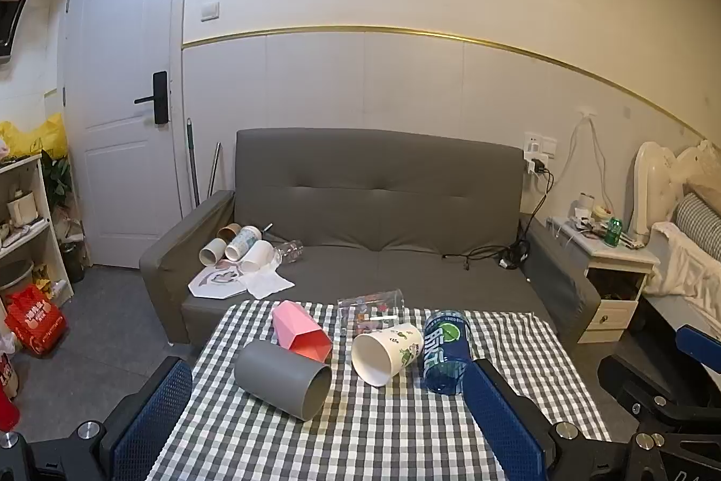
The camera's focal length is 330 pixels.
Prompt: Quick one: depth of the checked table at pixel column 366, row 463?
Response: 311 millimetres.

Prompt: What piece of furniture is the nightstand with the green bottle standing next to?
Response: The nightstand is next to the bed, and also beside the arm of the sofa.

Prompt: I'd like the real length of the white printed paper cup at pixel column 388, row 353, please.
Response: 96 millimetres.

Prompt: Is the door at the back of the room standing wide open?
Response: No, it's closed.

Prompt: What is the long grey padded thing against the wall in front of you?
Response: It is a grey sofa.

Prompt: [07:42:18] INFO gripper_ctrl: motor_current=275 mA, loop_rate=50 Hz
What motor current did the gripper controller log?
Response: 275 mA

